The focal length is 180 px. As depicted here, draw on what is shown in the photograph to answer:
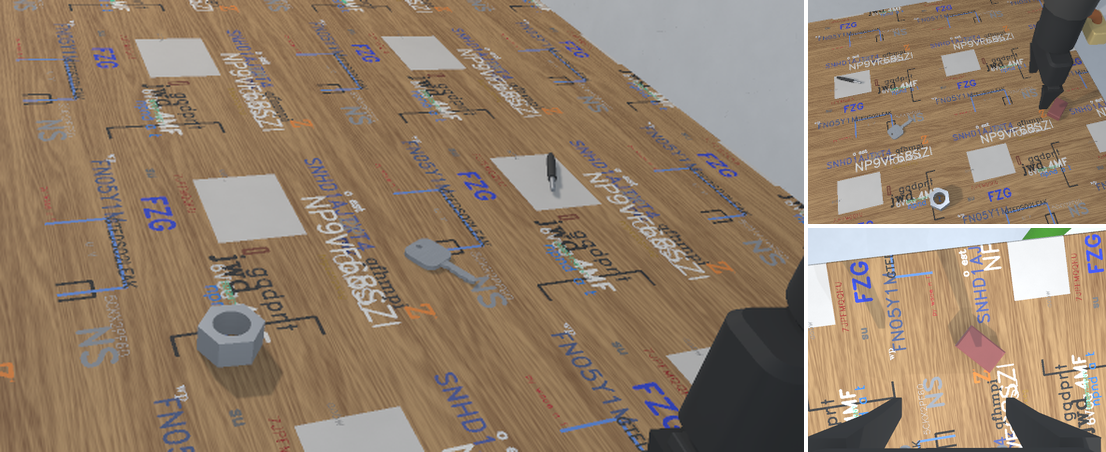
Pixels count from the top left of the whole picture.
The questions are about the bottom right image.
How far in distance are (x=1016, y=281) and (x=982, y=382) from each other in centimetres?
10.9

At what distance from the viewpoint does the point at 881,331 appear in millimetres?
177

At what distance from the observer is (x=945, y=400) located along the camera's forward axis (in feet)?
0.597

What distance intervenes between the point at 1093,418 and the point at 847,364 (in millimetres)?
262

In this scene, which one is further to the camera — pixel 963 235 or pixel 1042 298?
pixel 963 235

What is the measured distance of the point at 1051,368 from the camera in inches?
7.34

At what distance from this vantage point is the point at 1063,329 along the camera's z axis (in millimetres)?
186

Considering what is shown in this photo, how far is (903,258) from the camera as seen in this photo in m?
0.177

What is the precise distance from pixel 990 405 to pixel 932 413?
60 mm

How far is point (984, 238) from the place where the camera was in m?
0.799

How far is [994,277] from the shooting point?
0.595 feet

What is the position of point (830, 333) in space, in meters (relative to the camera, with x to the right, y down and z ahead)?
(-0.125, -0.007, 0.175)

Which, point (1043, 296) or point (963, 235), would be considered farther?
point (963, 235)

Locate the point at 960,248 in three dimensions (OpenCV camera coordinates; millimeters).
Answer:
(3, -93, 179)

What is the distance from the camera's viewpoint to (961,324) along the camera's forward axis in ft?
0.593

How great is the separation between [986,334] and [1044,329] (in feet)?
0.199

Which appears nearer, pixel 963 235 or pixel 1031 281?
pixel 1031 281
